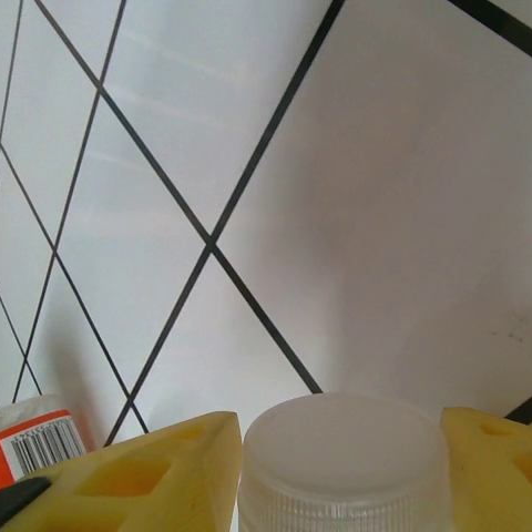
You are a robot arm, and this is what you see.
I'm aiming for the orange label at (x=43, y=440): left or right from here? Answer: Left
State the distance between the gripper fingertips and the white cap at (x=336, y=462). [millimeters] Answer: 7 millimeters
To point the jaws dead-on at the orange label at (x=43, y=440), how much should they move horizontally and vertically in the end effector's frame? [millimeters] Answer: Left 133 millimeters and down 86 millimeters
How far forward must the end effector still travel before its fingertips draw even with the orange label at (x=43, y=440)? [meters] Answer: 0.074 meters
